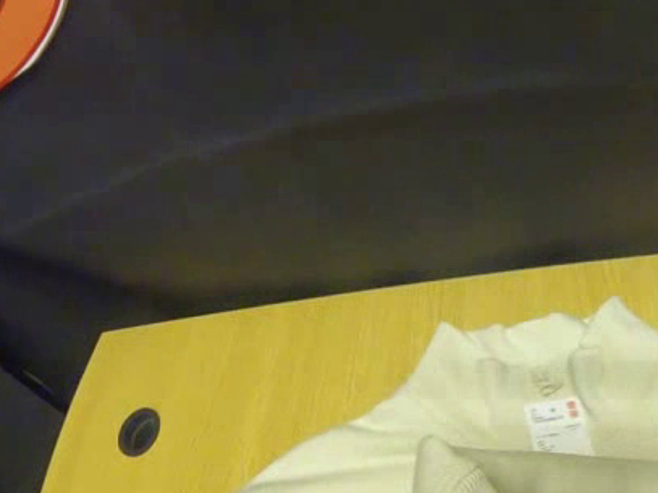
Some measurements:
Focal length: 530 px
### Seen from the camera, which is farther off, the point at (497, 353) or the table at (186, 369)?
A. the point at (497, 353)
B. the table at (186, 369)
B. the table at (186, 369)

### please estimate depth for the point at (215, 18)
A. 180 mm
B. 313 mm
B. 313 mm

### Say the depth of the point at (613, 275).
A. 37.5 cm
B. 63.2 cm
A. 37.5 cm

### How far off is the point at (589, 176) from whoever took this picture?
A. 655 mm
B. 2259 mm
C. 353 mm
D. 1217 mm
C. 353 mm

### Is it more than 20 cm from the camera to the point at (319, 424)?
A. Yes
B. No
A. Yes

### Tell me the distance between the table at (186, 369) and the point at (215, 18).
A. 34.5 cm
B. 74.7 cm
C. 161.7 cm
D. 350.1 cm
A. 34.5 cm

